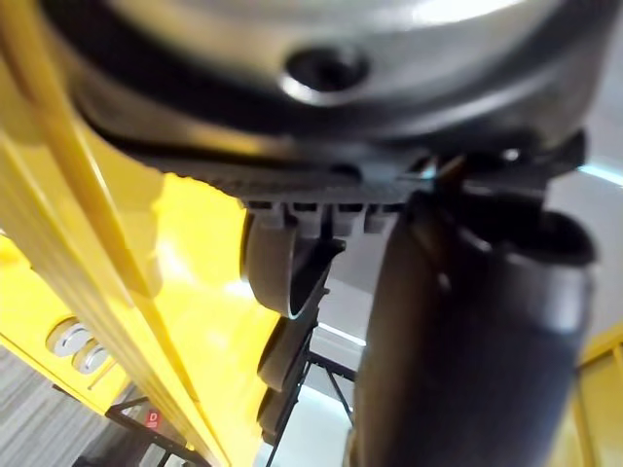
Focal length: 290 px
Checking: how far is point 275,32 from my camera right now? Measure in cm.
The depth is 4.2 cm.
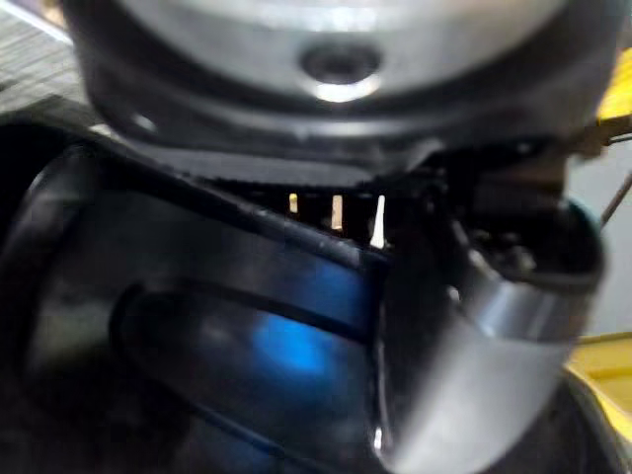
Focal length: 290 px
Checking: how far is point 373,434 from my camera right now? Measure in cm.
The depth is 6.6 cm.
